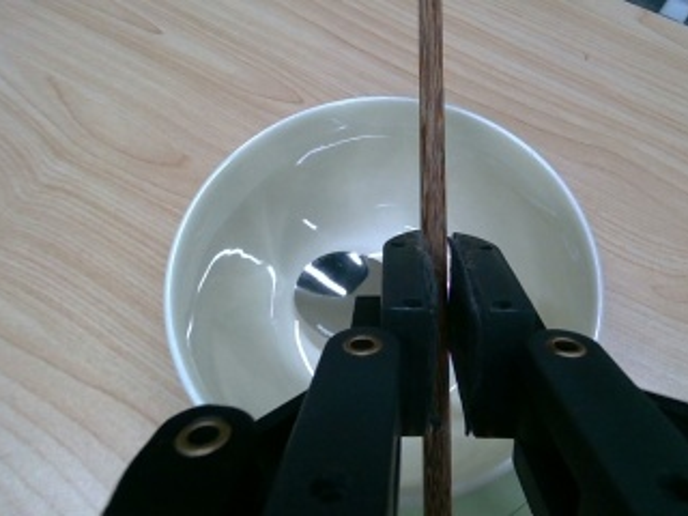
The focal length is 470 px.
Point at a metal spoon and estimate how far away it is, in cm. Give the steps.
Location: (334, 271)
Endpoints: (303, 322), (364, 256)
Size in pixels = sqrt((364 - 303)^2 + (322 - 256)^2) = 90 px
True size: about 3.5 cm
Distance from the camera = focal length * true size / size in pixels = 470 * 3.5 / 90 = 18.3 cm
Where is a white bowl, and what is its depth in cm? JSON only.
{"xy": [256, 246], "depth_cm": 16.5}
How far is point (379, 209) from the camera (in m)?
0.189
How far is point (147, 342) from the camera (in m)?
0.189
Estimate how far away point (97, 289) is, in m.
0.199
